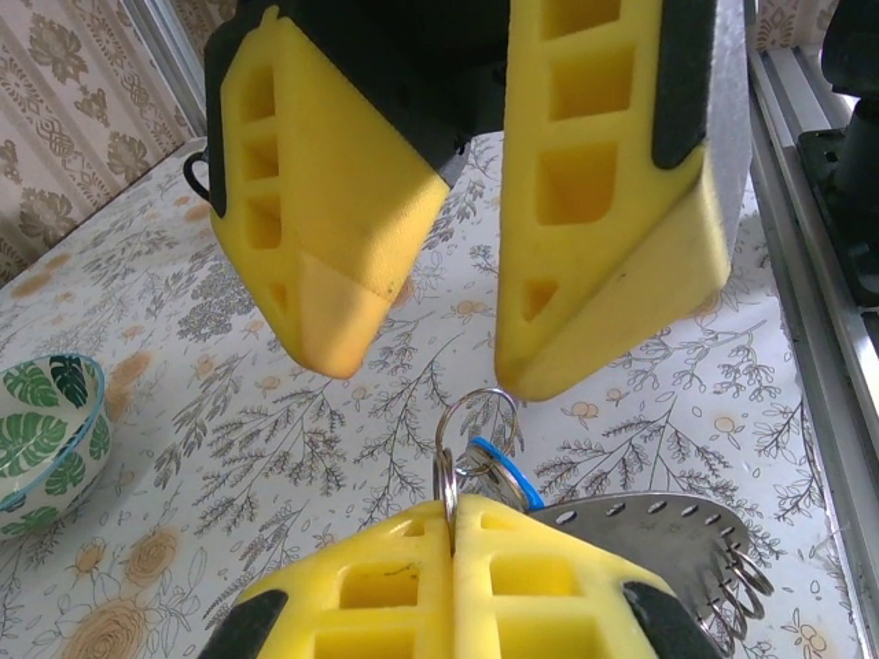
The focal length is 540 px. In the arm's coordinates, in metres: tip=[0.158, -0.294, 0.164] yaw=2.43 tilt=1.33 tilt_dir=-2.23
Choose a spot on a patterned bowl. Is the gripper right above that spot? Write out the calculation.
Patterned bowl: at (41, 427)
Spot straight below the gripper: below the picture
Error right in the picture ≈ -0.298 m
Error up in the picture ≈ 0.174 m
Picture right, in the arm's axes = (cos(yaw), sin(yaw)) = (cos(2.43), sin(2.43)) = (-0.757, 0.653)
Picture up, in the arm's axes = (-sin(yaw), cos(yaw)) = (-0.653, -0.757)
Move = error right × picture right + error up × picture up = -0.298 × (-0.757, 0.653) + 0.174 × (-0.653, -0.757) = (0.112, -0.326) m
Goal = tip + move = (0.158, -0.294) + (0.112, -0.326) = (0.270, -0.620) m
Length of the move = √(0.112² + (-0.326)²) = 0.345 m
Lined up (within 0.02 m)? 0.345 ≥ 0.02, so no
